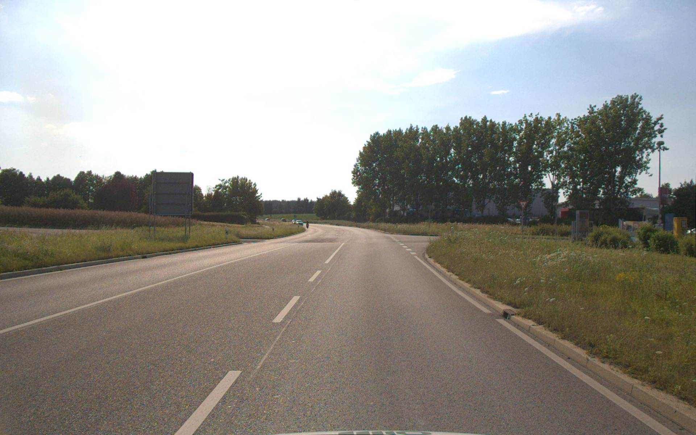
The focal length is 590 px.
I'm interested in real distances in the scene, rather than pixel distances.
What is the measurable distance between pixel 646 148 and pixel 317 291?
75984mm

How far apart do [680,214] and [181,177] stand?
192 feet

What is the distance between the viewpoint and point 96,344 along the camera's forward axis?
7.02 metres

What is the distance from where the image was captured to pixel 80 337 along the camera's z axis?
24.6 ft

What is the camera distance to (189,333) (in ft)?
25.6

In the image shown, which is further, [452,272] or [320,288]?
[452,272]

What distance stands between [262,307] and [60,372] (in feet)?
15.5

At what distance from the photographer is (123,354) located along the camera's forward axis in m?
6.56

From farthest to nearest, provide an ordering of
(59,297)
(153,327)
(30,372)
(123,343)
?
(59,297) → (153,327) → (123,343) → (30,372)

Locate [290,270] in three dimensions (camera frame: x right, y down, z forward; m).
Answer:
(-1.94, 1.64, 17.92)

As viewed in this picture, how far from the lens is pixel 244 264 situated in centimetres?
2000

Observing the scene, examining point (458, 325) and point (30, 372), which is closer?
point (30, 372)

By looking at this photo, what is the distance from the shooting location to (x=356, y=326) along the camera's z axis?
861 cm

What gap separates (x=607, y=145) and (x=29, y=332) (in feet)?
255

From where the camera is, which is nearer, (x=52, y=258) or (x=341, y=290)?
(x=341, y=290)

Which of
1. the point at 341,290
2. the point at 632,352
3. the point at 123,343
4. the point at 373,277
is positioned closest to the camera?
the point at 632,352

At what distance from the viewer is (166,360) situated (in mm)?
6388

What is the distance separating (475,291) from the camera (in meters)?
12.4

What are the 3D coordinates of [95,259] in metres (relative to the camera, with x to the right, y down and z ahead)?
(-8.49, 1.41, 19.24)

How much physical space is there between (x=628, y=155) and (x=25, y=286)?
7620 cm

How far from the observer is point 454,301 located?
37.2 ft

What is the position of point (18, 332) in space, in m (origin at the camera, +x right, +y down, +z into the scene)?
(-4.46, 1.51, 7.79)

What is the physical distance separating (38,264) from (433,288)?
10.7 metres
